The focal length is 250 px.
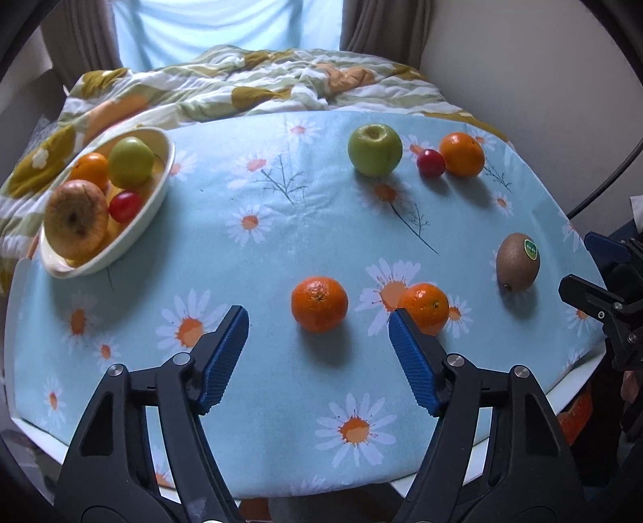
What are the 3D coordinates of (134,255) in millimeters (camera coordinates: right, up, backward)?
(-168, -8, -178)

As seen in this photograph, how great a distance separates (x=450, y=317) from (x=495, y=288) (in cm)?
6.3

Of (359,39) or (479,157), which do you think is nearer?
(479,157)

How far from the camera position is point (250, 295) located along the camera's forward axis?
17.2 cm

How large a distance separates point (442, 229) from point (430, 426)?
17.2 centimetres

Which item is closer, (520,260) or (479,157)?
(520,260)

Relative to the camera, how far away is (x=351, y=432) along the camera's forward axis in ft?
0.41

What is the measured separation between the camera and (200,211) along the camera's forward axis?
20.6 centimetres

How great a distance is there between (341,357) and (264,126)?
26.8cm

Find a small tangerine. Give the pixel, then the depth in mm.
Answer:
(320,304), 142 mm

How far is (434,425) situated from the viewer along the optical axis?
4.99 inches

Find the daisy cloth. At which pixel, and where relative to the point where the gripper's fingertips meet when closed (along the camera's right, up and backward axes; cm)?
[261, 250], offset (-4.5, 3.2, -6.0)

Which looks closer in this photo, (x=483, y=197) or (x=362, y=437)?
(x=362, y=437)

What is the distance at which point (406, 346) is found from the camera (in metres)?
0.09

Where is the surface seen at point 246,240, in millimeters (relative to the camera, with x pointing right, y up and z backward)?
(-59, 5, -194)

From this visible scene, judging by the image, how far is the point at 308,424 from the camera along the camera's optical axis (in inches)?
5.05

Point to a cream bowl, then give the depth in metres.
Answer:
(157, 193), 0.170 metres

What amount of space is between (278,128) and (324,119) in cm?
6.1

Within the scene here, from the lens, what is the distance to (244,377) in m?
0.14

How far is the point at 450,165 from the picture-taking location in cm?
24.2

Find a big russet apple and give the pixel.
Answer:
(76,219)
